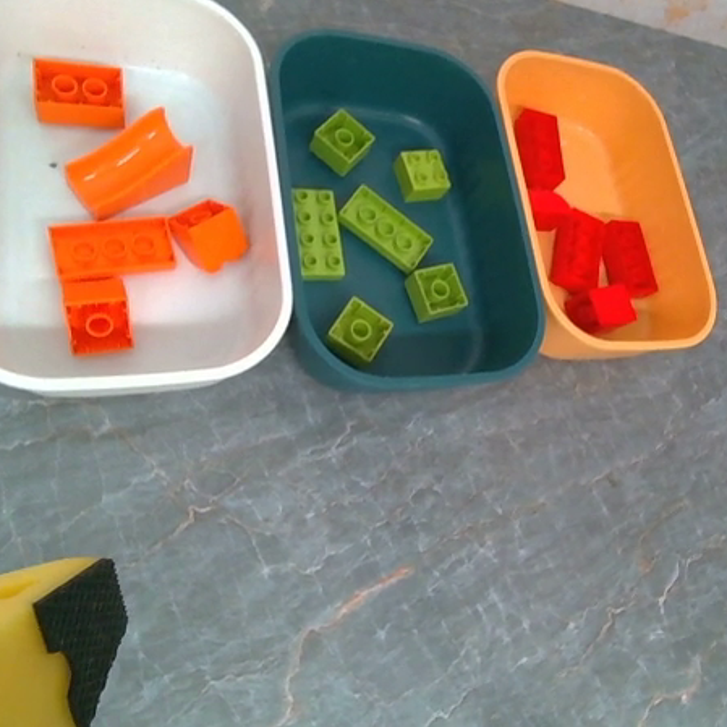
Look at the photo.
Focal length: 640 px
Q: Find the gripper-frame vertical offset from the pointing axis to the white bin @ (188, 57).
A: Up by 6.7 centimeters.
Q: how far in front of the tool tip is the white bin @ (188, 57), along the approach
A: Approximately 38.2 centimeters.
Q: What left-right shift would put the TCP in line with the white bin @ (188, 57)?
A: Left by 15.9 centimeters.
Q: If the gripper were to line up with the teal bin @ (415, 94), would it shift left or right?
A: Left.
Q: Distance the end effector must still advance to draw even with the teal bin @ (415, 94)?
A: Approximately 44.3 centimeters.
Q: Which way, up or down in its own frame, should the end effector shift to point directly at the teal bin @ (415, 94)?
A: Up.
